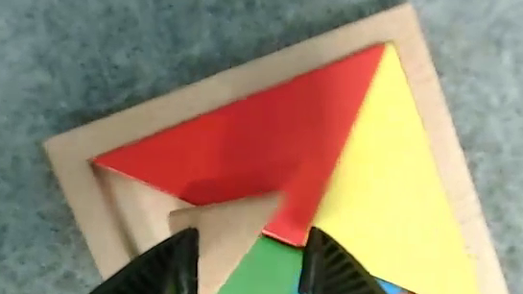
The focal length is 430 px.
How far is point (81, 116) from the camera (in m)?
0.135
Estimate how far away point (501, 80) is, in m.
0.150
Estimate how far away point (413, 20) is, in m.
0.135
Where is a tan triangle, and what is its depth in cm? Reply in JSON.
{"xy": [229, 226], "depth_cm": 13.0}
